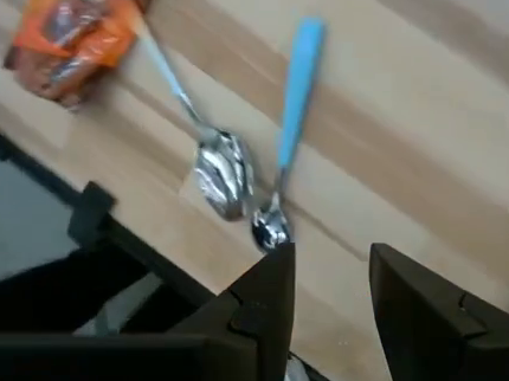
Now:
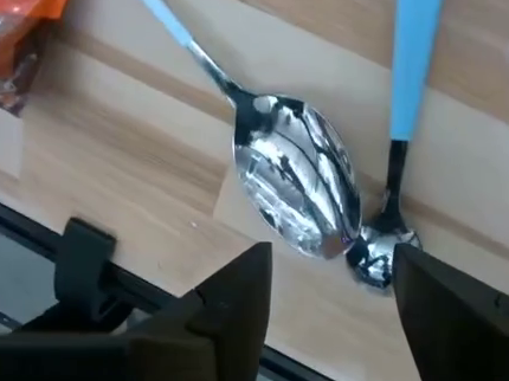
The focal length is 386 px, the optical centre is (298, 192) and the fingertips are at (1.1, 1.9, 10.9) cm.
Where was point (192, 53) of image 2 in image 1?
[181, 99]
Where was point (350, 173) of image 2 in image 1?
[250, 175]
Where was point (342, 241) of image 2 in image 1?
[240, 213]
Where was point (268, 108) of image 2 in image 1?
[215, 136]
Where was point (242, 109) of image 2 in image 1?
[202, 134]
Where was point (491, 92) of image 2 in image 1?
[330, 150]
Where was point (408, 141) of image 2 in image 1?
[287, 168]
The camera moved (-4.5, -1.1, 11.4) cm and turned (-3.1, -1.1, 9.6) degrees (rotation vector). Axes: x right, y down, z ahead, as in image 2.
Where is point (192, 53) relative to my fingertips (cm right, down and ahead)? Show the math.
Same point in image 1: (181, 99)
Lens distortion: small
With the camera's turn undone = (181, 99) rotated by (3.1, 1.1, -9.6) degrees = (172, 98)
Parallax in y = 98 - 53 = 45 px
Pixels from centre = 98 - 192 = -94 px
Depth = (focal length * move down - pixels from centre * move ahead) / parallax = (386 * (-1.1) - (-94) * 11.4) / 45 = (-424.6 - (-1071.6)) / 45 = 647 / 45 = 14.4 cm
Right of the camera = (x - centre x) * depth / focal length = (192 - 298) * 14.4 / 386 = -4.0 cm
Down from the camera = (y - centre y) * depth / focal length = (53 - 192) * 14.4 / 386 = -5.2 cm
From the fingertips = (right, down, depth) - fingertips = (-4.0, -5.2, 14.4) - (1.1, 1.9, 10.9) = (-5.1, -7.1, 3.5) cm
Between the fingers? no
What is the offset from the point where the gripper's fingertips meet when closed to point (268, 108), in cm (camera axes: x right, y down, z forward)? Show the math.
Same point in image 1: (215, 136)
Lens distortion: small
With the camera's turn undone = (215, 136) rotated by (3.1, 1.1, -9.6) degrees = (212, 129)
Parallax in x = 212 - 268 = -56 px
Pixels from centre = 212 - 298 = -86 px
Depth = (focal length * move right - pixels from centre * move ahead) / parallax = (386 * (-4.5) - (-86) * 11.4) / (-56) = (-1737 - (-980.4)) / (-56) = -756.6 / (-56) = 13.5 cm
Right of the camera = (x - centre x) * depth / focal length = (268 - 298) * 13.5 / 386 = -1.0 cm
Down from the camera = (y - centre y) * depth / focal length = (108 - 192) * 13.5 / 386 = -2.9 cm
From the fingertips = (right, down, depth) - fingertips = (-1.0, -2.9, 13.5) - (1.1, 1.9, 10.9) = (-2.1, -4.8, 2.6) cm
Between the fingers? no
